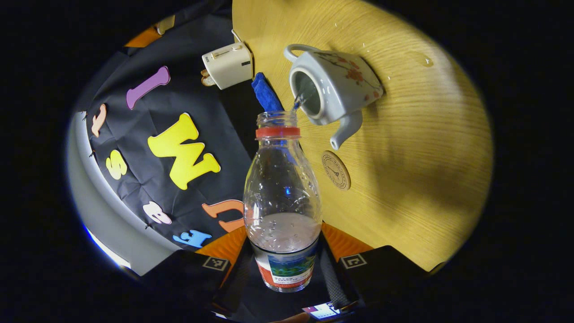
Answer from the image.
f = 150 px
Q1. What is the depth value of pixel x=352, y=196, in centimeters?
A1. 28.1

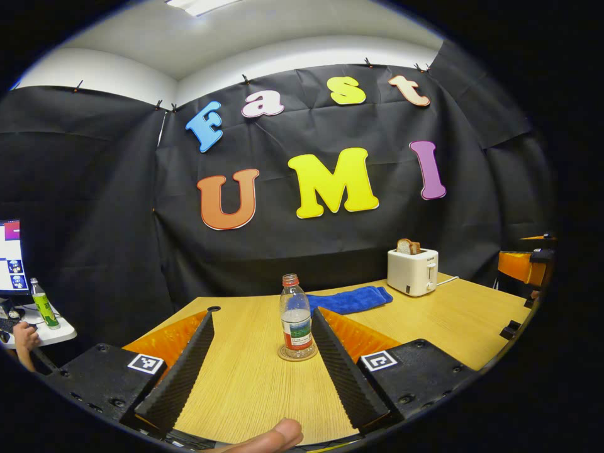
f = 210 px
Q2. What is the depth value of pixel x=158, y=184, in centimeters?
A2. 76.9

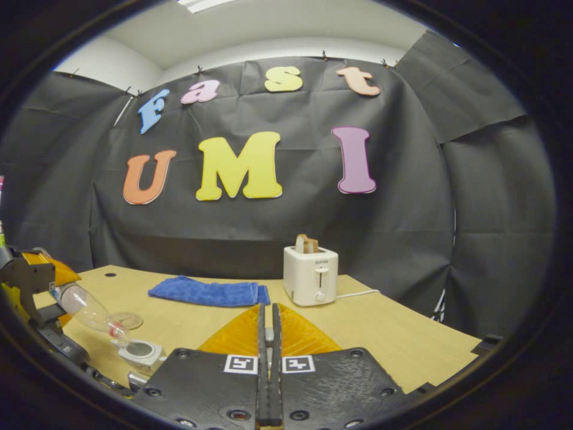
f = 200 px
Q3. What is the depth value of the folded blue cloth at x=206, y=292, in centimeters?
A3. 53.2

